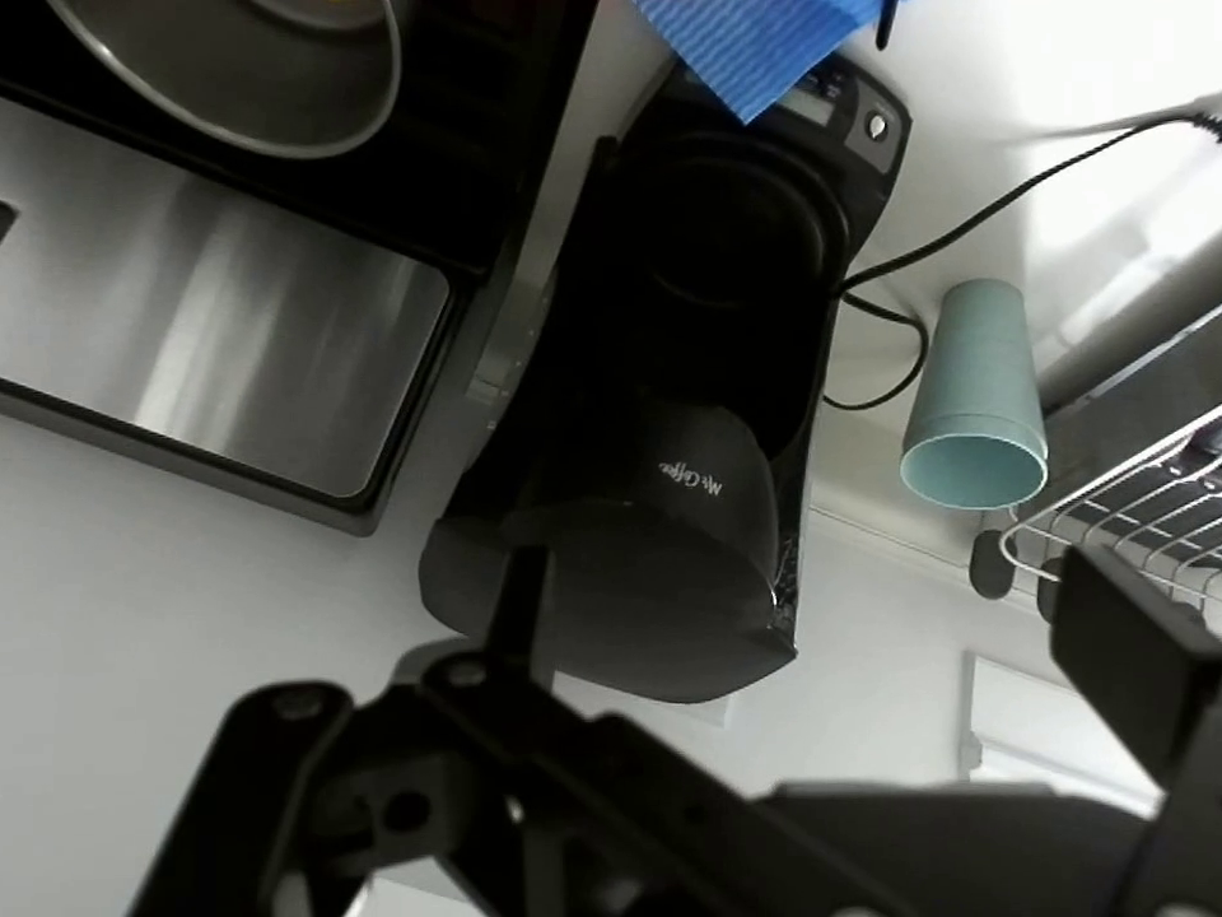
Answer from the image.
How far does the pale green cup @ [974, 371] extend at its longest?
16.4 cm
Which is farther out, the black coffee maker @ [649, 510] or the blue cloth @ [758, 45]?
the blue cloth
Checking: how far is the black coffee maker @ [649, 510] from the blue cloth @ [758, 45]?
27.1 cm
